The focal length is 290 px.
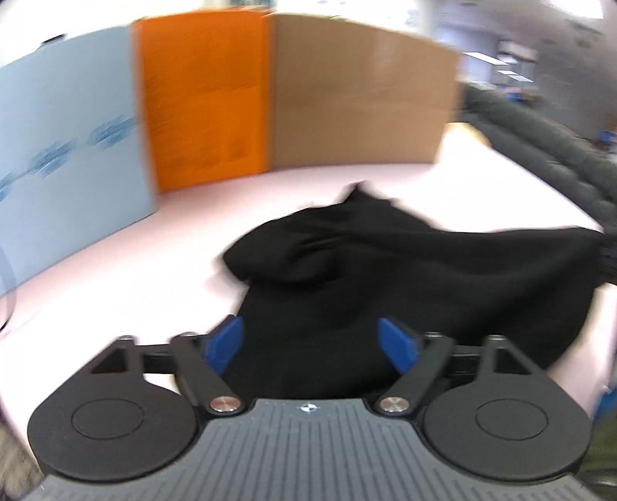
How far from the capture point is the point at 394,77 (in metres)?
0.431

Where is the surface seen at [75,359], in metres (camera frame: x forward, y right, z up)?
(0.196, -0.228, -0.100)

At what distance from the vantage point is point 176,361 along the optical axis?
0.080 m

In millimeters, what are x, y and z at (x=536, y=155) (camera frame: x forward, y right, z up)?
(1136, 1236, 554)

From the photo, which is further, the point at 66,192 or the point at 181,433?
the point at 66,192

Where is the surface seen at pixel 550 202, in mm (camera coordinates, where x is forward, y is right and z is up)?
(536, 613, 139)

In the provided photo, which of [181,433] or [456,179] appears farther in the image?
[456,179]

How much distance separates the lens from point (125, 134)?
293 millimetres

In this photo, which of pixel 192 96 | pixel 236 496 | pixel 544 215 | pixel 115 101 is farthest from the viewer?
pixel 544 215

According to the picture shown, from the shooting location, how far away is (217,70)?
0.337m

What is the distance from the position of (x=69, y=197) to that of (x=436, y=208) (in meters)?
0.543

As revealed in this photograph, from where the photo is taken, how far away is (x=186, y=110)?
354 mm

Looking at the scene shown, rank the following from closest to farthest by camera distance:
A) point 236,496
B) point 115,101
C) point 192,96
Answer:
point 236,496 → point 115,101 → point 192,96

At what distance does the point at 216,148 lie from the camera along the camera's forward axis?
415 millimetres

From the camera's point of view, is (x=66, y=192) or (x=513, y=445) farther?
(x=66, y=192)

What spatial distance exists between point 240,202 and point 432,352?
37.1 cm

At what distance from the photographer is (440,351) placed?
0.087 meters

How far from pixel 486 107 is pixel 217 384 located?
6.393 ft

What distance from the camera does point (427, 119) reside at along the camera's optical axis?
0.499 m

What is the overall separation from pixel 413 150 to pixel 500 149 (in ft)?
3.811

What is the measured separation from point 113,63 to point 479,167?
76.7 centimetres

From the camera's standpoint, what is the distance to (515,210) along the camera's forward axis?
1.519 feet

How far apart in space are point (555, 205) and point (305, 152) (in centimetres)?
63.3
